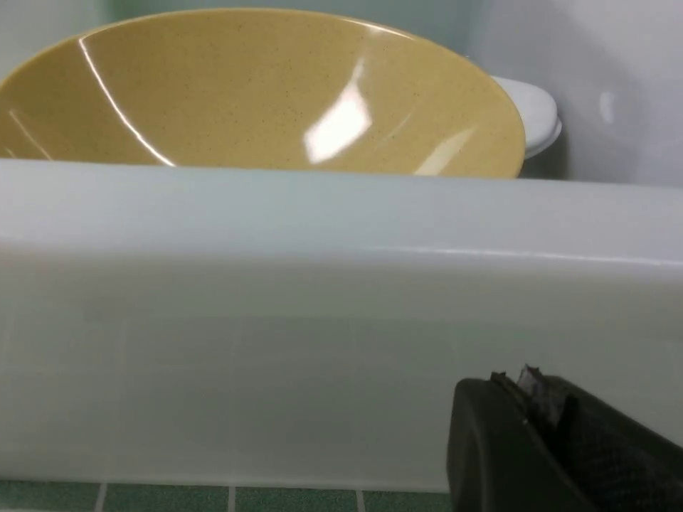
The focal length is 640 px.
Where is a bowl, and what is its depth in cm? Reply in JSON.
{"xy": [204, 87], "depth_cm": 34.9}
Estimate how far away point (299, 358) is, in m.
0.169
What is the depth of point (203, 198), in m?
0.134
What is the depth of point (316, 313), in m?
0.131
